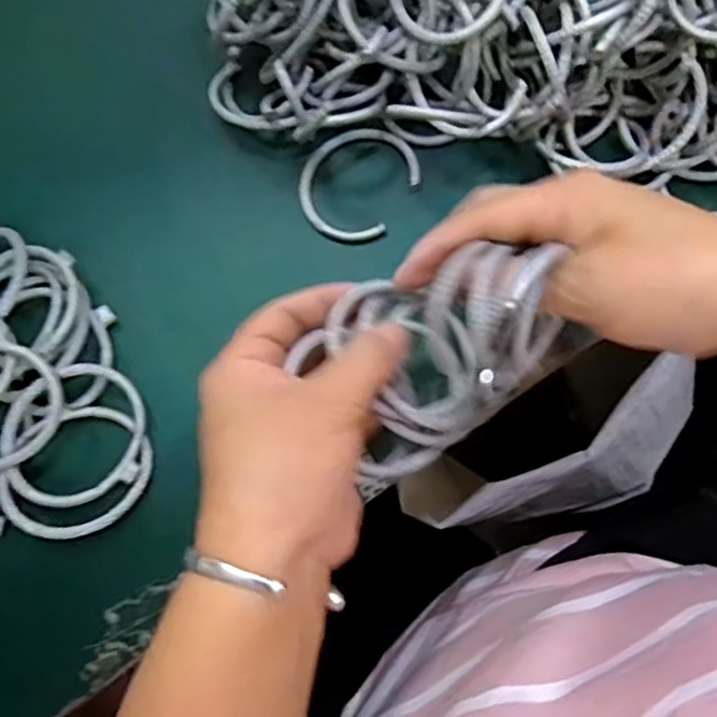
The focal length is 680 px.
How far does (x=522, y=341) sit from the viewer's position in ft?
0.812

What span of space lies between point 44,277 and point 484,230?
0.214m

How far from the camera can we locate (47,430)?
12.07 inches

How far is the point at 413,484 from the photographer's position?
1.497ft

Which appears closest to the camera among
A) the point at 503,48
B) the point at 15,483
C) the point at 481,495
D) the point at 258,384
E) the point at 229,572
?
the point at 229,572

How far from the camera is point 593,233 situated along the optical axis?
240 millimetres

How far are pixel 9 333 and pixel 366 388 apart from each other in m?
0.170

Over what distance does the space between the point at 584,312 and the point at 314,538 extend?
12.4 centimetres

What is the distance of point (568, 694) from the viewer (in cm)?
22.5

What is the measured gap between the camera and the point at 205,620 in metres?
0.222

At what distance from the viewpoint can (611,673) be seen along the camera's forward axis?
22.6 cm

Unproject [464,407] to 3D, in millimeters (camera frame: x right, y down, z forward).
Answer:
(44, 20, 280)

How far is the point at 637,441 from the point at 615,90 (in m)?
0.216

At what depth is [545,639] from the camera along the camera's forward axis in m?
0.250

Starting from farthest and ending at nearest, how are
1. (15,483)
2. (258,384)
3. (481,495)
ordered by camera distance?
(481,495), (15,483), (258,384)

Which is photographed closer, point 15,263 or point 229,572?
point 229,572

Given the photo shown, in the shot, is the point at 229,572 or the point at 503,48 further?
the point at 503,48

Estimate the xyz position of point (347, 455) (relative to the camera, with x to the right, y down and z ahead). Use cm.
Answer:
(-0.4, 3.4, 24.4)

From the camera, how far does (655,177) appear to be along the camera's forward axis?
13.48 inches

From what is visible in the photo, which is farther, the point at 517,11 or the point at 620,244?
the point at 517,11

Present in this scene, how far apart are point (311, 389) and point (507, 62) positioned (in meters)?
0.210

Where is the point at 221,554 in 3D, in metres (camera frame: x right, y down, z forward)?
(-0.045, 0.064, 0.228)

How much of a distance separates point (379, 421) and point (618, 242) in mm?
112
